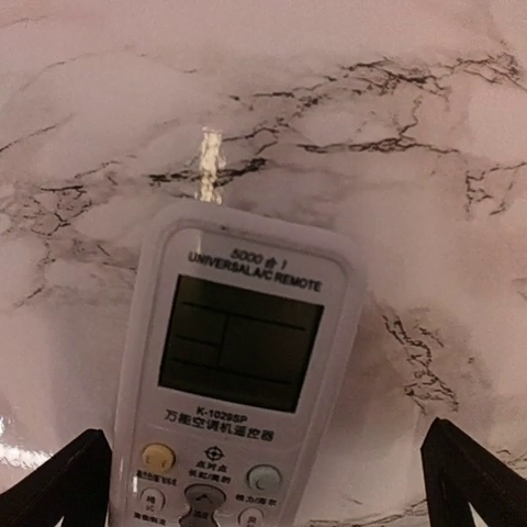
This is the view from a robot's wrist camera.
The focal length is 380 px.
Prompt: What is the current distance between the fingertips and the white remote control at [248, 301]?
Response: approximately 47 millimeters

